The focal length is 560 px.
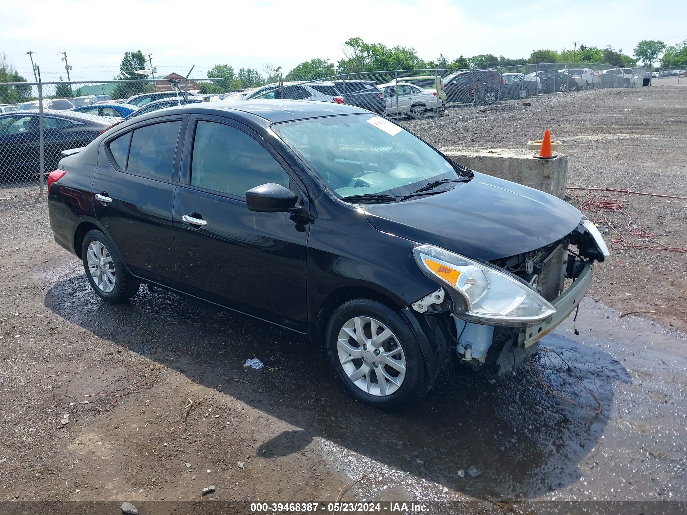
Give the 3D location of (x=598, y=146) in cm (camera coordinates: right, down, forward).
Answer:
(622, -272, 1377)

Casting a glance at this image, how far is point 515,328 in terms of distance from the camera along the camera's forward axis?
121 inches

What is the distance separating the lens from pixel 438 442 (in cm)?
321

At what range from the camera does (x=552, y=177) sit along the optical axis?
299 inches

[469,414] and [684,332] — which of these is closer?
[469,414]

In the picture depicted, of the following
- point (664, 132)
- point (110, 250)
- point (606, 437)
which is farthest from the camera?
point (664, 132)

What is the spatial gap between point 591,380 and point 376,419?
5.05ft

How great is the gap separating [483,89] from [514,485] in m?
24.6

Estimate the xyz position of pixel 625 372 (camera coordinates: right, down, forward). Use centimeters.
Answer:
(195, 79, 390)

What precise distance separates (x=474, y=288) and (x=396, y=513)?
1.20 metres

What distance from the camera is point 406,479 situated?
2.94 m

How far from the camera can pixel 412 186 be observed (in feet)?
13.1

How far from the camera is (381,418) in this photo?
3449mm

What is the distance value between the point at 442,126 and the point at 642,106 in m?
11.3

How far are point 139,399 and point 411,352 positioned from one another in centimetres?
188

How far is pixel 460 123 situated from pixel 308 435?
18.2 metres

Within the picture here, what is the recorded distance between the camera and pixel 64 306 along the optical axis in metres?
5.37

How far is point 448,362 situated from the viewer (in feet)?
10.8

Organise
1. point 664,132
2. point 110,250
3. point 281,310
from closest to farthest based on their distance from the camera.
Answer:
point 281,310 → point 110,250 → point 664,132

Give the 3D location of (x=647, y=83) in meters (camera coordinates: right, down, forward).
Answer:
(25.62, -14.69, 47.47)

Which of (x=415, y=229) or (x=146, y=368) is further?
(x=146, y=368)

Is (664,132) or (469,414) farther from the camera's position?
(664,132)

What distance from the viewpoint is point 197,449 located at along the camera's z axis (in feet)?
10.7
